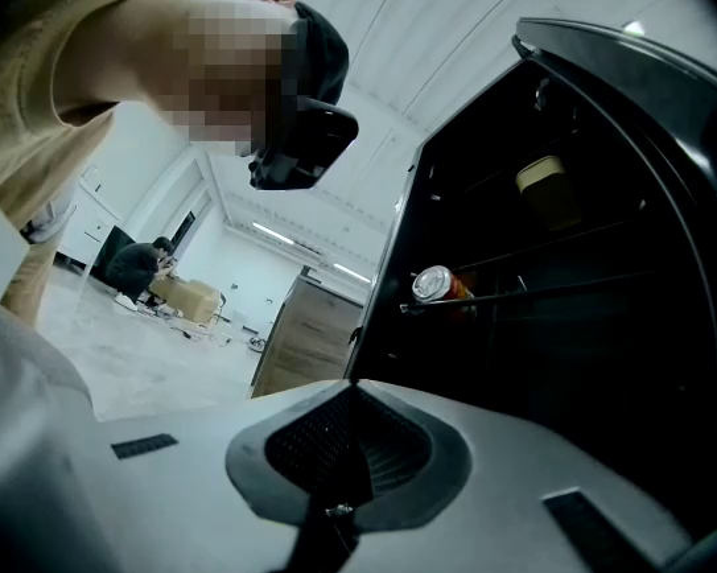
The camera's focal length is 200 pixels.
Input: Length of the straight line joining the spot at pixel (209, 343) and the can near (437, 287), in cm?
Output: About 189.7cm.
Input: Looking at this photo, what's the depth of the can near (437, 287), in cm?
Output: About 25.3cm.
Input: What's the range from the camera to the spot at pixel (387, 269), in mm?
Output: About 304mm.
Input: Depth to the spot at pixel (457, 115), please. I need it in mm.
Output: About 319mm.
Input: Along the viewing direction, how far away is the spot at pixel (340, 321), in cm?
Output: About 85.8cm.
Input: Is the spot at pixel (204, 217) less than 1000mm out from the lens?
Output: Nope.
